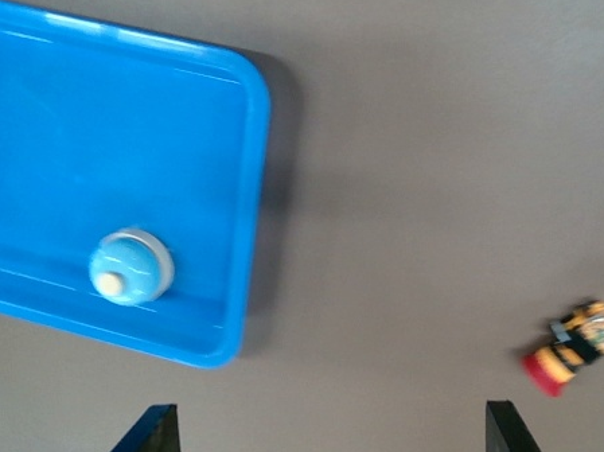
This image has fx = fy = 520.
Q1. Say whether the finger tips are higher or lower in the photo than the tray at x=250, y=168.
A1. Lower.

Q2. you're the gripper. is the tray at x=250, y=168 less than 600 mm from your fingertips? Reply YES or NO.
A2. YES.

